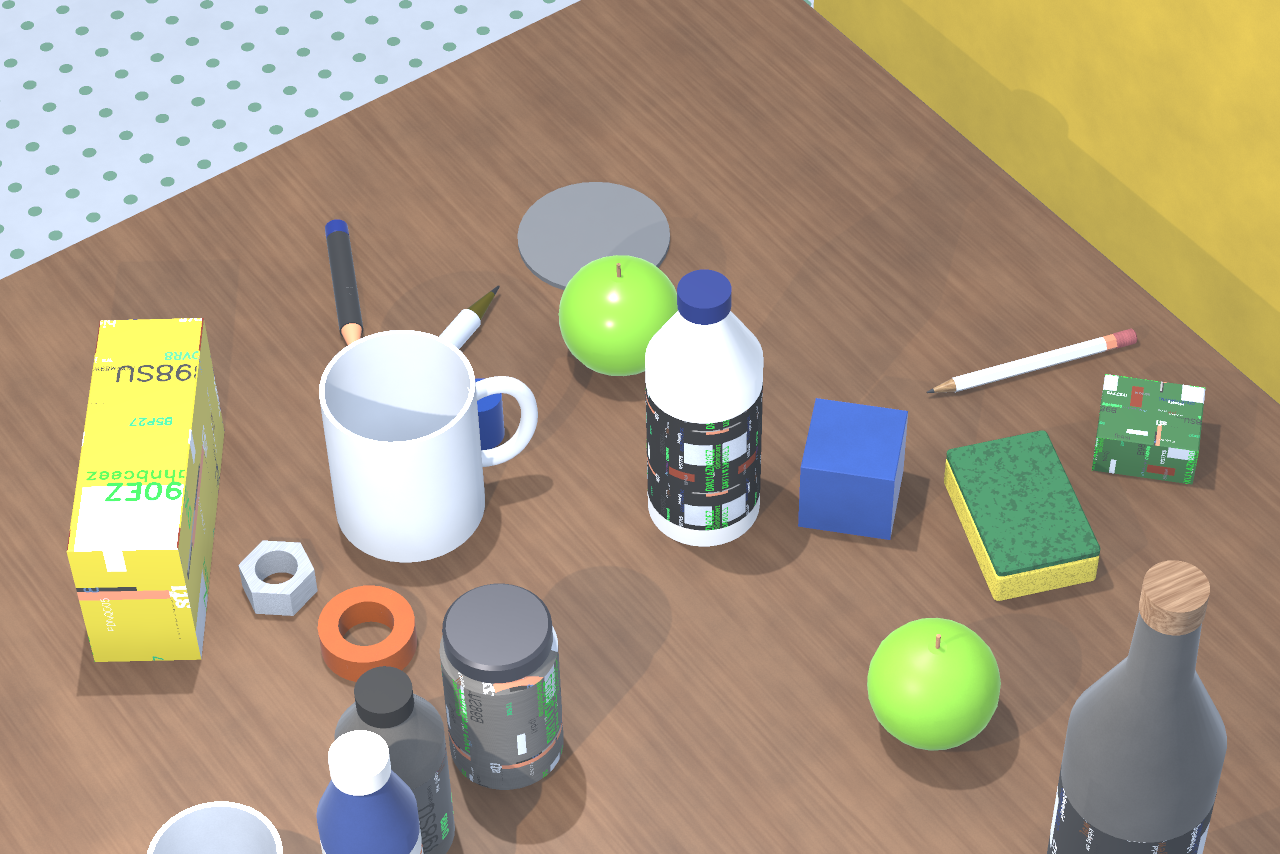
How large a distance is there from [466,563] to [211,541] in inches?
5.95

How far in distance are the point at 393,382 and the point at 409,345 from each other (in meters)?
0.034

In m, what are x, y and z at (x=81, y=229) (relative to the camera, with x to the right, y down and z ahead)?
(-0.604, -0.214, 3.181)

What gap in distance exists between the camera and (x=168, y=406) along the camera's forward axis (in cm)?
167.6

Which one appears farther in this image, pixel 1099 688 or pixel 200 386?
pixel 200 386

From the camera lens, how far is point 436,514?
5.588 ft

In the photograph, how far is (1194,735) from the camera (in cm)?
138.0

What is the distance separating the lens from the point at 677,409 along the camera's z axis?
5.409 ft

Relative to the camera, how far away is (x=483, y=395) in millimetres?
1701

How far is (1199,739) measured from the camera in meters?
1.383

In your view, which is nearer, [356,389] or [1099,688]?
[1099,688]

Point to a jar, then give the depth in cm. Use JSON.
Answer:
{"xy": [502, 686], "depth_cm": 154.9}

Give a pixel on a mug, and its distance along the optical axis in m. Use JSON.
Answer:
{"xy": [420, 475], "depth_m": 1.673}

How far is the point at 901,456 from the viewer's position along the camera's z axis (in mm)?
1727

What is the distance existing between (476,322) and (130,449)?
0.900ft

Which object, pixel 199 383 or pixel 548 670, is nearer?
pixel 548 670

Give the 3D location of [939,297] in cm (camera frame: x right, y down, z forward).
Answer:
(19.0, -8.2, 186.5)

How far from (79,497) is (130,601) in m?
0.065

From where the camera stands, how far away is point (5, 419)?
180.8 cm
